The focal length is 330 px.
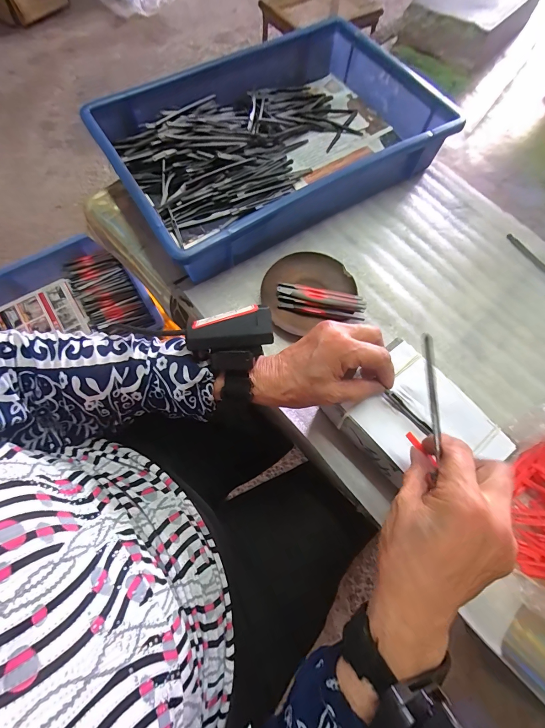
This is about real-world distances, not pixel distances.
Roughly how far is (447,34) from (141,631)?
896mm

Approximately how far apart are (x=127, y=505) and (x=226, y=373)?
135mm

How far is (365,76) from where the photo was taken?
1.673 feet

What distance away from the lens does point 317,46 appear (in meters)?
0.52

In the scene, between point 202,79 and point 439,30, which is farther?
point 439,30

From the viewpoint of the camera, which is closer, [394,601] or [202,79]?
[394,601]

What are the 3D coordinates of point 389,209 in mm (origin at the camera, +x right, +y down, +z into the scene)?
(165, -217, 460)

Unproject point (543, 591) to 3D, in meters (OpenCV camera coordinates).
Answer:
(0.244, 0.204, 0.294)

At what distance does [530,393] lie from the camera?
14.71 inches

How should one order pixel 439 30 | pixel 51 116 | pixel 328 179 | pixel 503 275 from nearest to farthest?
pixel 328 179
pixel 503 275
pixel 439 30
pixel 51 116

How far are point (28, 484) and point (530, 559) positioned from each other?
1.391ft

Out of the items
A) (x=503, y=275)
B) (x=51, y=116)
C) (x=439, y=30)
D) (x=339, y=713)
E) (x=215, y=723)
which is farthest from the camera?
(x=51, y=116)

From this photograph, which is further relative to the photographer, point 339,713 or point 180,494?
point 180,494

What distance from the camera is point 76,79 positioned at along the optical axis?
1.47 meters

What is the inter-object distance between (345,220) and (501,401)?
11.88 inches

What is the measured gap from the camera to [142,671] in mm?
181

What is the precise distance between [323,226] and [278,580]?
1.497 feet

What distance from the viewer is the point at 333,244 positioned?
440 mm

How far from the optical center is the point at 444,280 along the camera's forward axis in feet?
1.40

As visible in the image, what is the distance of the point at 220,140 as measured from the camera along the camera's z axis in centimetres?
44.4

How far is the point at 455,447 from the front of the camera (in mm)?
222

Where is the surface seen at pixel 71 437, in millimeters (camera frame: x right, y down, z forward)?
(-190, 69, 308)

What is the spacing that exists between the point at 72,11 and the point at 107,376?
2086mm
